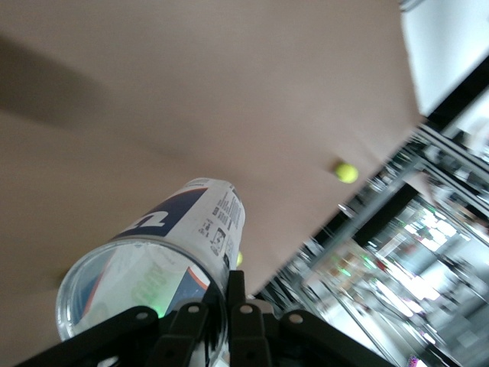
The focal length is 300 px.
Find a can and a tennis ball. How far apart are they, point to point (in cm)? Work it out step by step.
Can: pixel (179, 250), depth ≈ 13.2 cm
Tennis ball: pixel (347, 172), depth ≈ 100.2 cm
Offset in the image plane ≈ 37.8 cm
Depth offset = 100.2 - 13.2 = 87.0 cm
Distance = √(offset in the image plane² + depth offset²) = √(37.8² + 87.0²) = 94.9 cm
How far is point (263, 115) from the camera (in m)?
0.615
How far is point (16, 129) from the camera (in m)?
0.361
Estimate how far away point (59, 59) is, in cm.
33.8
